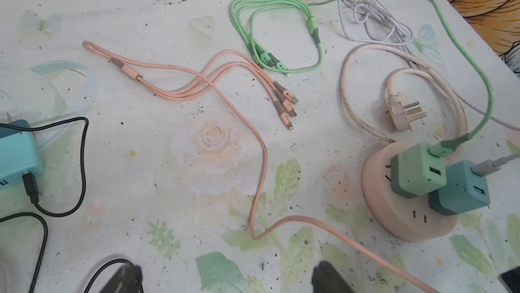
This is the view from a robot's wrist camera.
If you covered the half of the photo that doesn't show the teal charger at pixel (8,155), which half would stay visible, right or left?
left

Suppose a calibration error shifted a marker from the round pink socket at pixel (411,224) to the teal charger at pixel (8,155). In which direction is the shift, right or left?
left

